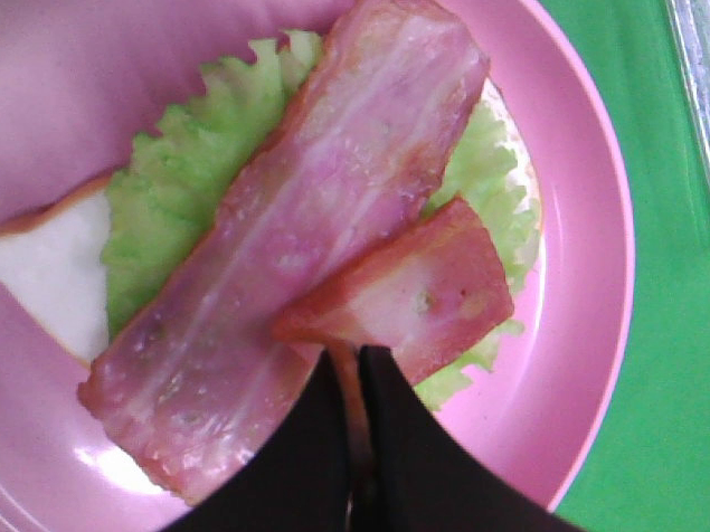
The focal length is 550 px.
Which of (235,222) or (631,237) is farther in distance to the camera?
(631,237)

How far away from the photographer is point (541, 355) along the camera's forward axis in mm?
196

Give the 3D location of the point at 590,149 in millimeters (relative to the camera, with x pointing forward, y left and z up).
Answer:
(166, -71, 35)

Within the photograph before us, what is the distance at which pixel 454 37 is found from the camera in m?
0.138

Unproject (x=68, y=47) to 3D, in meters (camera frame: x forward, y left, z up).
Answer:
(0.126, 0.066, 0.050)

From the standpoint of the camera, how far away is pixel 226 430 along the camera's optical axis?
0.137 metres

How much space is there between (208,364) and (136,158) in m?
0.050

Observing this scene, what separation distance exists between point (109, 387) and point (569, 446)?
5.68 inches

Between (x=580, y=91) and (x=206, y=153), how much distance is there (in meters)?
0.106

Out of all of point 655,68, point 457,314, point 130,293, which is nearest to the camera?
point 130,293

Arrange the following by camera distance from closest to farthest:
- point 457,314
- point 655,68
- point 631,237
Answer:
point 457,314 < point 631,237 < point 655,68

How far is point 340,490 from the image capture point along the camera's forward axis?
6.9 centimetres

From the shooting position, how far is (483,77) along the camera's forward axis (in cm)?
14.4

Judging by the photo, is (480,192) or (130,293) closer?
(130,293)

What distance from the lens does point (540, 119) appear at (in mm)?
166

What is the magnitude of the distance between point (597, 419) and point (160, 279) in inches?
5.71

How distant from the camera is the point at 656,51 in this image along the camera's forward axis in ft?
0.676

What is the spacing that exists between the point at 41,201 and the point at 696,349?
25.7cm

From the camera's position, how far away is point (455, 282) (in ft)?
0.482

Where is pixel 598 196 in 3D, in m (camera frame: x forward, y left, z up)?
(0.173, -0.076, 0.022)

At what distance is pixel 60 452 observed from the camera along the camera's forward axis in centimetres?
14.7

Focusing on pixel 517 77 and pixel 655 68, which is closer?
pixel 517 77

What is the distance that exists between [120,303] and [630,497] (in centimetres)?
23.2
